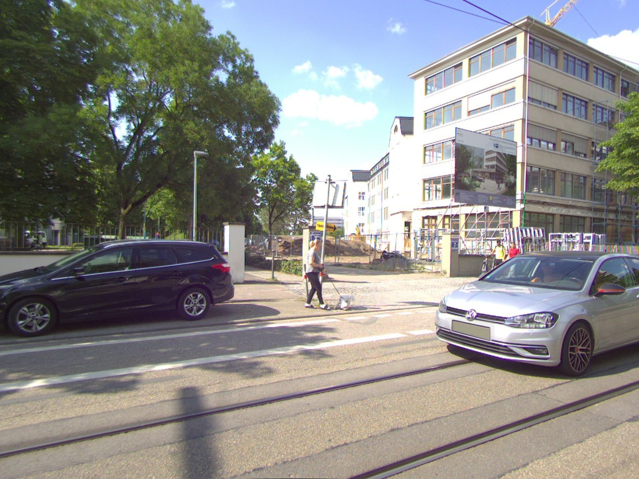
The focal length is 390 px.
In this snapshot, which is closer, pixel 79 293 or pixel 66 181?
pixel 79 293

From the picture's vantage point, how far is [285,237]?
48125 millimetres

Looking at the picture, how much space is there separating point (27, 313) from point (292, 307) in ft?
16.4

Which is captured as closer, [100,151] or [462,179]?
[100,151]

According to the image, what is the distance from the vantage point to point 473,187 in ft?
66.7

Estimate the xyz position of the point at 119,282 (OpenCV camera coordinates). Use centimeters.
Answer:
(-350, 73, 668)

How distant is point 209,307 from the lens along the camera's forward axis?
8.43 metres

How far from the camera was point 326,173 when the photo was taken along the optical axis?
993 cm

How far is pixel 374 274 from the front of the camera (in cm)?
1675

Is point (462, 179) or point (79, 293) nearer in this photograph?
point (79, 293)

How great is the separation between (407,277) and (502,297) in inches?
441

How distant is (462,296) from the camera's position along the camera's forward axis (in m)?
5.83

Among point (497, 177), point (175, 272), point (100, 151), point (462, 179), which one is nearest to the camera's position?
point (175, 272)

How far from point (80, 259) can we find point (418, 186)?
43.9m

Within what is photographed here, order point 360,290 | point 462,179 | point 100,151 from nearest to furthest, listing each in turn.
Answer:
point 360,290 → point 100,151 → point 462,179

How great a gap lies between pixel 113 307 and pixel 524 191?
38566 millimetres

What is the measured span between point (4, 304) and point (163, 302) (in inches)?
96.7

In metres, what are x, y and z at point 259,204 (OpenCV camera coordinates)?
(-6.51, -3.57, 42.25)

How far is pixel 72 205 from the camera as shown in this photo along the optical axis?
1647 centimetres

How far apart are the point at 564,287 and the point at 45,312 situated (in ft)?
25.1

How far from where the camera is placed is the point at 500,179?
21.5 m

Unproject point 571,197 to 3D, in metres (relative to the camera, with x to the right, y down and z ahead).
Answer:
(25.68, -4.15, 41.90)

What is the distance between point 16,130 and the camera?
14856 millimetres
